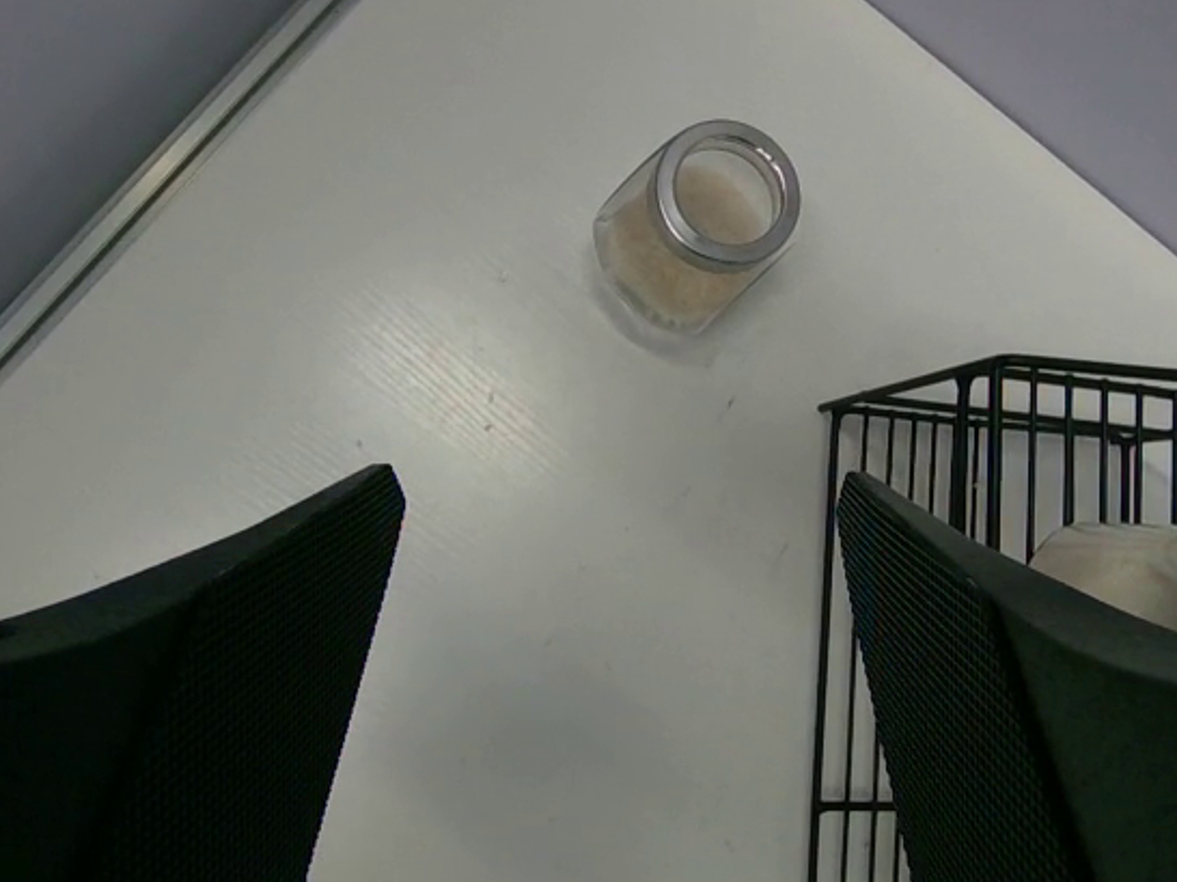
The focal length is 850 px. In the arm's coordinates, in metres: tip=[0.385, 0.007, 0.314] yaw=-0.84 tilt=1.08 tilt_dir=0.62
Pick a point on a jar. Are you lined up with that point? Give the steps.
Jar: at (701, 221)
Spot straight below the gripper: (518, 519)
Gap right in the picture ≈ 0.070 m
Gap up in the picture ≈ 0.131 m
Picture right, in the arm's axes = (cos(yaw), sin(yaw)) = (cos(-0.84), sin(-0.84)) = (0.667, -0.745)
Picture up, in the arm's axes = (-sin(yaw), cos(yaw)) = (0.745, 0.667)
Move = gap right · picture right + gap up · picture up = 0.070 · (0.667, -0.745) + 0.131 · (0.745, 0.667) = (0.144, 0.035) m
New position = tip + move = (0.385, 0.007) + (0.144, 0.035) = (0.529, 0.042) m
Distance to move = √(0.144² + 0.035²) = 0.148 m
Lined up (within 0.02 m)? 0.148 ≥ 0.02, so no
